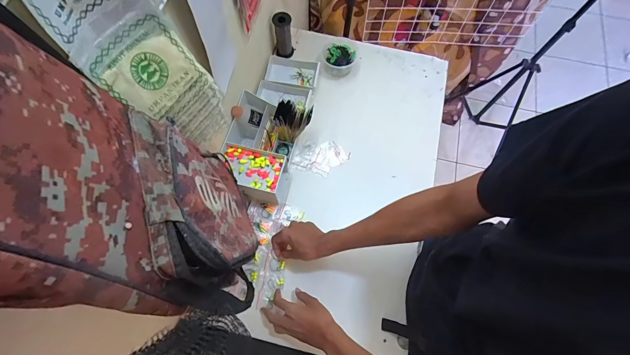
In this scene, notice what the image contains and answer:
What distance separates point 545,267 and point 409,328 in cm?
36.3

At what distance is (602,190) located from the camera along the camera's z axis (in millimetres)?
226

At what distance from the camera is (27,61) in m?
0.155

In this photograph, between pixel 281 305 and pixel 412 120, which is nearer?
pixel 281 305

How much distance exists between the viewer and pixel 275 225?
711mm

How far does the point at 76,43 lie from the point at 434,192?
0.433 m

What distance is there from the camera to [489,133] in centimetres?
158.9

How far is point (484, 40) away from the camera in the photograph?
3.818 feet

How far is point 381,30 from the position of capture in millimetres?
1155

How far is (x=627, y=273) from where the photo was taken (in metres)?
0.199

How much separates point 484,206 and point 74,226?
0.376 metres

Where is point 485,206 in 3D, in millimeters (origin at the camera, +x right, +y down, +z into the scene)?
(197, 33, 353)

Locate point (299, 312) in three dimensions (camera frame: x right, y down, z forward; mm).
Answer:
(-27, 244, 551)

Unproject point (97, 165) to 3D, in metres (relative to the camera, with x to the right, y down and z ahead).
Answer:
(-0.129, -0.007, 0.181)

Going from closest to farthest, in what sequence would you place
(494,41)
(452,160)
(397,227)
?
(397,227), (494,41), (452,160)

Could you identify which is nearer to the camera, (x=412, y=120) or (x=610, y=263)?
(x=610, y=263)

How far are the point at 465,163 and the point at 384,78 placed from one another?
85.4cm

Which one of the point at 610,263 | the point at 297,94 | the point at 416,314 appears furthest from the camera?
the point at 297,94

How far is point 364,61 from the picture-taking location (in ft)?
2.856

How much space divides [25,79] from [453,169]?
1586mm

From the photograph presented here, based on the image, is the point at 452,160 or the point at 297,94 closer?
the point at 297,94

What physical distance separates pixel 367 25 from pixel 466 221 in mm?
965

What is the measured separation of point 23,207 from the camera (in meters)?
0.138
